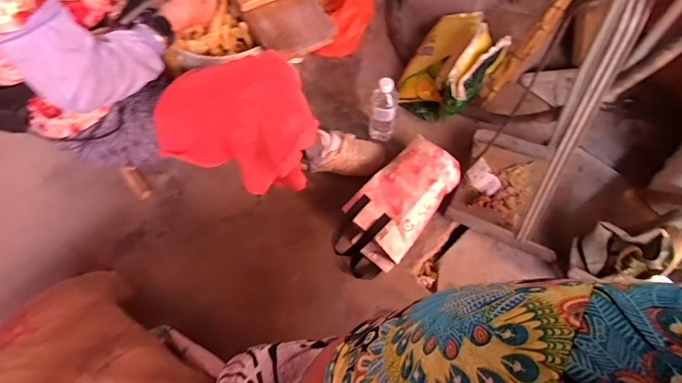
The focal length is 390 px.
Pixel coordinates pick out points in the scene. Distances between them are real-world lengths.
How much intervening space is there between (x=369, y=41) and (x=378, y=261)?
2.324 ft

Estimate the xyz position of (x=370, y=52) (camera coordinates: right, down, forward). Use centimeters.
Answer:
(9.1, -43.2, 120.6)

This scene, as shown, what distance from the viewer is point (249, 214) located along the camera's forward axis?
984 millimetres

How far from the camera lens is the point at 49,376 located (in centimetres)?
64.0

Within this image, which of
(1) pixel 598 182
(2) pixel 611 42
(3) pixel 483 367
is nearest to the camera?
(3) pixel 483 367

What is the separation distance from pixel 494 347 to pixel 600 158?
1071 mm

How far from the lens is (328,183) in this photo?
3.441 feet

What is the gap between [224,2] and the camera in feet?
2.882

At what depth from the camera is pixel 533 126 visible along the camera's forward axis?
96.4 centimetres

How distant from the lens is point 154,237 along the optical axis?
97.5cm

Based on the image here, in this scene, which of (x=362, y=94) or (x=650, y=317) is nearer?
(x=650, y=317)

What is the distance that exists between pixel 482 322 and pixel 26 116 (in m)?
0.824

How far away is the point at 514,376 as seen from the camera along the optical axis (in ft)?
0.621

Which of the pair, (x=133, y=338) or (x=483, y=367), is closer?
(x=483, y=367)

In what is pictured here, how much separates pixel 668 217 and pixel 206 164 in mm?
930

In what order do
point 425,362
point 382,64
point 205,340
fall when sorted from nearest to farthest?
point 425,362 < point 205,340 < point 382,64

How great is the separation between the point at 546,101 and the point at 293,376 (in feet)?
3.473

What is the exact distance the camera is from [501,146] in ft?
3.404

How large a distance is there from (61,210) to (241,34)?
0.660 m

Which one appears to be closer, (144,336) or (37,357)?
(37,357)

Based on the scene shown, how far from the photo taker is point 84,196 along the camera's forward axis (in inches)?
40.52

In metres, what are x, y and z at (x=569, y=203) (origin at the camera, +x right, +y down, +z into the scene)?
(0.578, 0.031, 0.978)

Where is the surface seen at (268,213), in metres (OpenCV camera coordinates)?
(-0.183, 0.054, 0.975)
